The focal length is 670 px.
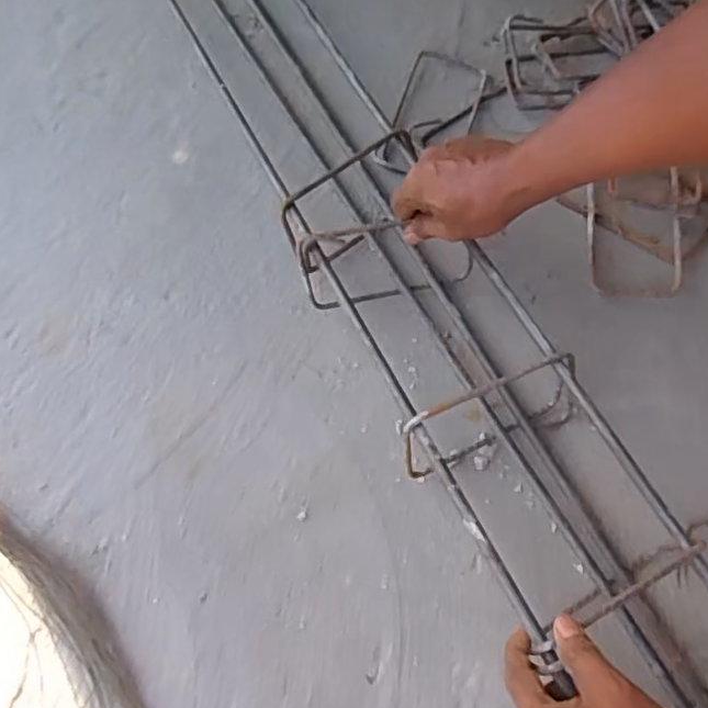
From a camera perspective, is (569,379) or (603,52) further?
(603,52)

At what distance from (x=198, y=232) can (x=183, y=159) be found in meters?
0.092

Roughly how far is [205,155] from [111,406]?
282 mm

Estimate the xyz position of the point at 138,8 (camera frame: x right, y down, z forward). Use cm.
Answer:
(-25.6, -41.3, 79.3)

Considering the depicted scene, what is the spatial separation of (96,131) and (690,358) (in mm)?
651

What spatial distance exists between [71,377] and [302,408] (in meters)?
0.213

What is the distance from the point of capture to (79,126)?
727mm

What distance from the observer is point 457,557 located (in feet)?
1.790

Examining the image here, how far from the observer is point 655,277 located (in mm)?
619

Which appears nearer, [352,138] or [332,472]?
[332,472]

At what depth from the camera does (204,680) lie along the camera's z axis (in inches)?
20.51

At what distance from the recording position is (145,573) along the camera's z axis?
1.808 feet

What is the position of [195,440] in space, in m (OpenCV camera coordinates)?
(-0.138, 0.075, 0.589)

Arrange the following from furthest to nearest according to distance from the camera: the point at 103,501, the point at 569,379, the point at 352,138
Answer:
1. the point at 352,138
2. the point at 103,501
3. the point at 569,379

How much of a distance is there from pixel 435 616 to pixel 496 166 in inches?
13.73

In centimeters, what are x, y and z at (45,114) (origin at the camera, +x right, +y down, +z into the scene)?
(-33.6, -26.2, 73.2)

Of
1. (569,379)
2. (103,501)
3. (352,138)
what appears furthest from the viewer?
(352,138)

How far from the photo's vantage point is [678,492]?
0.562m

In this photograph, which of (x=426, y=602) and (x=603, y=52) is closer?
(x=426, y=602)

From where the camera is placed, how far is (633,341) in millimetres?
611

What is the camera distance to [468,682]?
514 millimetres

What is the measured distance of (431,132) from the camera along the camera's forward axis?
687 millimetres

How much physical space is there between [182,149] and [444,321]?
0.337 meters
